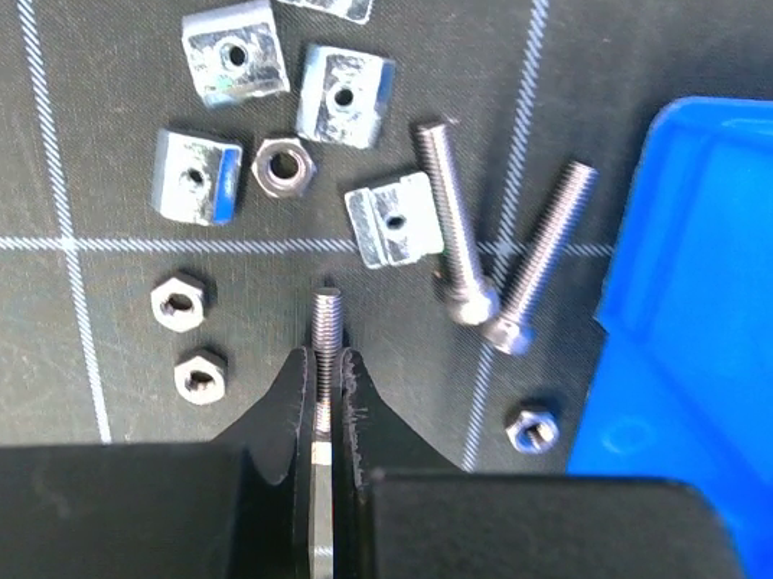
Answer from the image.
Q: Compared with the thin grey-silver metal screw at (326, 298), which side is the hex nut at (198, 373) on in the image, left or right?
A: left
Q: Does the hex nut at (198, 373) measure narrower than 3 cm? Answer yes or no.
A: Yes.
